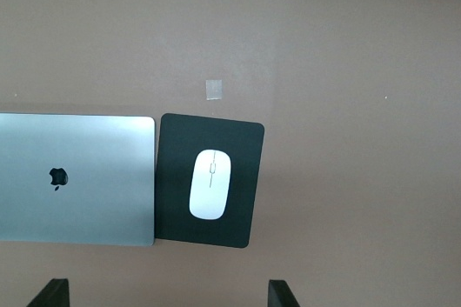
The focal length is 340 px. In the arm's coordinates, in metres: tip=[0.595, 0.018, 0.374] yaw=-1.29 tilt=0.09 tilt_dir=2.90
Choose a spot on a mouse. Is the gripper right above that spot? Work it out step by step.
Mouse: pixel (210, 184)
Where the gripper would land: (195, 159)
Error right in the image ≈ 0.024 m
Error up in the image ≈ -0.041 m
Image right, in the arm's axes = (cos(yaw), sin(yaw)) = (cos(-1.29), sin(-1.29)) = (0.277, -0.961)
Image up, in the arm's axes = (-sin(yaw), cos(yaw)) = (0.961, 0.277)
Move = error right · image right + error up · image up = 0.024 · (0.277, -0.961) + (-0.041) · (0.961, 0.277) = (-0.033, -0.034) m
Goal = tip + move = (0.595, 0.018) + (-0.033, -0.034) = (0.562, -0.016) m
Length of the move = √((-0.033)² + (-0.034)²) = 0.047 m
Lined up (within 0.02 m)? 0.047 ≥ 0.02, so no
